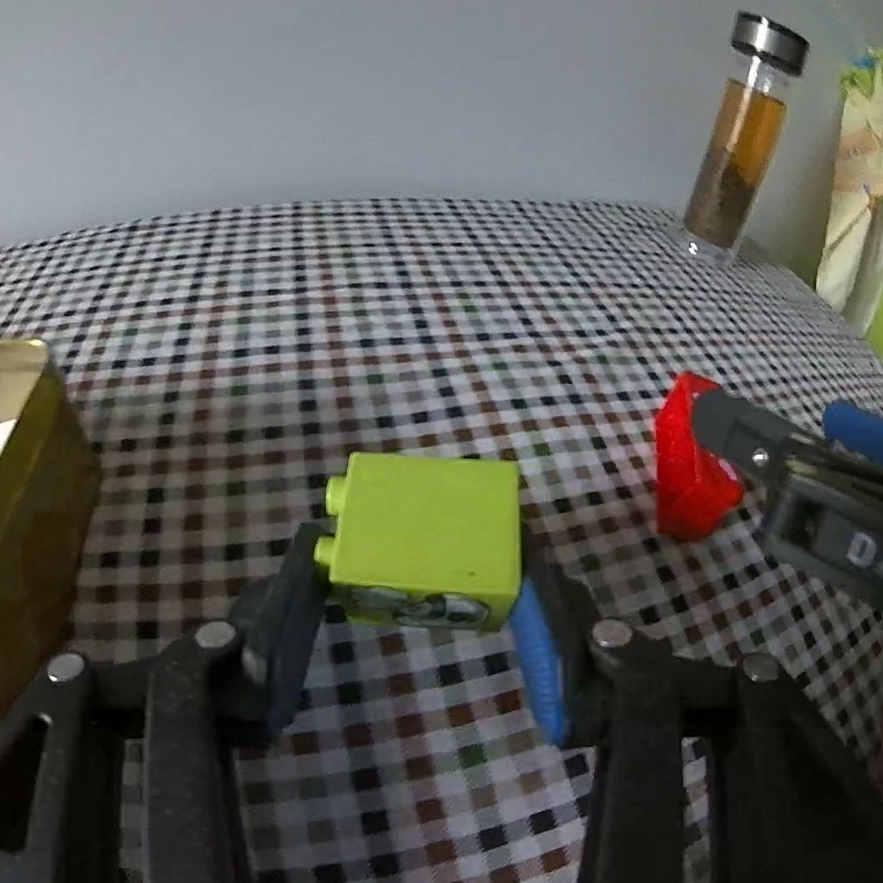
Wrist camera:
**Question:** Suppose the left side of the image were blacked out. Would the red block at (x=696, y=486) be hidden? Return JSON.
**Answer:** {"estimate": "no"}

**Question:** If a robot told to pick up whichever of the red block at (x=696, y=486) or the lime green toy block at (x=425, y=547) is on the right grabbed the wrong one, which did it grab? Return JSON.
**Answer:** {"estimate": "the lime green toy block"}

